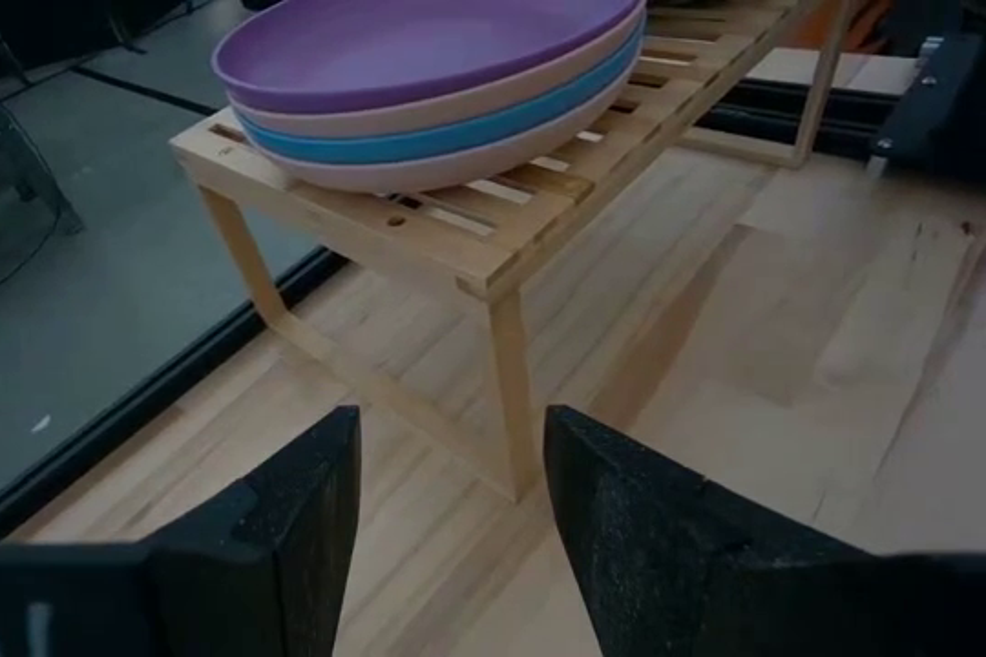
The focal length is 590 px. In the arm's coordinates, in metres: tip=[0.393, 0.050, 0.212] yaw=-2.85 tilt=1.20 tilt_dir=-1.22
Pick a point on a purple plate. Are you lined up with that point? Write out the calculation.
Purple plate: at (424, 44)
Where the gripper would land if it went straight down: below the image
Error right in the image: about -0.003 m
Error up in the image: about 0.279 m
Image right, in the arm's axes = (cos(yaw), sin(yaw)) = (cos(-2.85), sin(-2.85)) = (-0.958, -0.287)
Image up, in the arm's axes = (-sin(yaw), cos(yaw)) = (0.287, -0.958)
Move = error right * image right + error up * image up = -0.003 * (-0.958, -0.287) + 0.279 * (0.287, -0.958) = (0.083, -0.266) m
New position = tip + move = (0.393, 0.050) + (0.083, -0.266) = (0.476, -0.216) m
Distance to move = sqrt(0.083^2 + (-0.266)^2) = 0.279 m
Lined up (within 0.02 m)? 0.279 >= 0.02, so no
